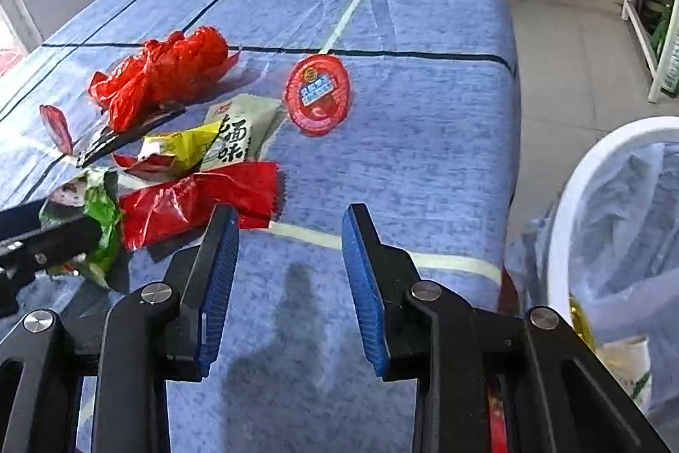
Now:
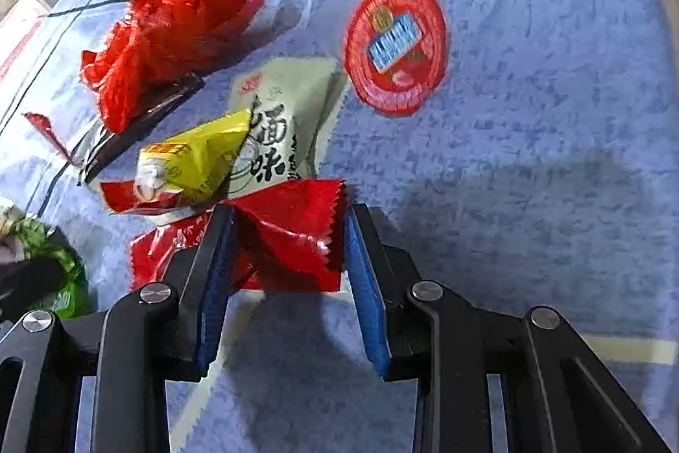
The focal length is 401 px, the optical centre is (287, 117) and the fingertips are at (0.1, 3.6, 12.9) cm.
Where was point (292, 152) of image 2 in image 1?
[248, 146]
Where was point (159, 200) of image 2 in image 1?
[162, 159]
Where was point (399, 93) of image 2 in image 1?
[315, 120]
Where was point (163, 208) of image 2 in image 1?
[163, 164]
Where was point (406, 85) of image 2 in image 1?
[320, 117]
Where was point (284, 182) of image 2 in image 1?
[241, 162]
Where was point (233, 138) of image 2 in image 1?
[208, 136]
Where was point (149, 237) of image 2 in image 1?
[137, 193]
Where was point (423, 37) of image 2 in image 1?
[334, 89]
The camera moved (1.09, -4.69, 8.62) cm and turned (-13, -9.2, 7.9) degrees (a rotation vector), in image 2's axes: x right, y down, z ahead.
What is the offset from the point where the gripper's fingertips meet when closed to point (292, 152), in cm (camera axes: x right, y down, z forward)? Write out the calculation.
Same point in image 1: (248, 146)
Lens distortion: small
Without the rotation = (248, 146) rotated by (13, 9.2, -7.9) degrees = (311, 55)
Parallax in y = 55 − 152 = -97 px
Pixels from centre = 55 − 117 = -62 px
Depth = (focal length × move down − pixels from centre × move ahead) ÷ parallax = (401 × (-4.69) − (-62) × 8.62) ÷ (-97) = (-1880.69 − (-534.44)) ÷ (-97) = -1346.25 ÷ (-97) = 13.9 cm
Right of the camera = (x − centre x) × depth ÷ focal length = (292 − 287) × 13.9 ÷ 401 = 0.2 cm
Down from the camera = (y − centre y) × depth ÷ focal length = (152 − 117) × 13.9 ÷ 401 = 1.2 cm
From the fingertips = (right, down, depth) − fingertips = (0.2, 1.2, 13.9) − (0.1, 3.6, 12.9) = (0.1, -2.4, 1.0) cm
Between the fingers? no
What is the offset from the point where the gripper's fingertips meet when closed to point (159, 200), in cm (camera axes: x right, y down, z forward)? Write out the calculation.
Same point in image 1: (162, 159)
Lens distortion: small
Without the rotation = (162, 159) rotated by (13, 9.2, -7.9) degrees = (231, 80)
Parallax in y = 80 − 200 = -120 px
Pixels from centre = 80 − 117 = -37 px
Depth = (focal length × move down − pixels from centre × move ahead) ÷ parallax = (401 × (-4.69) − (-37) × 8.62) ÷ (-120) = (-1880.69 − (-318.94)) ÷ (-120) = -1561.75 ÷ (-120) = 13.0 cm
Right of the camera ≈ -4.3 cm
Down from the camera ≈ 2.8 cm
From the fingertips = (right, down, depth) − fingertips = (-4.3, 2.8, 13.0) − (0.1, 3.6, 12.9) = (-4.4, -0.8, 0.1) cm
Between the fingers? maybe
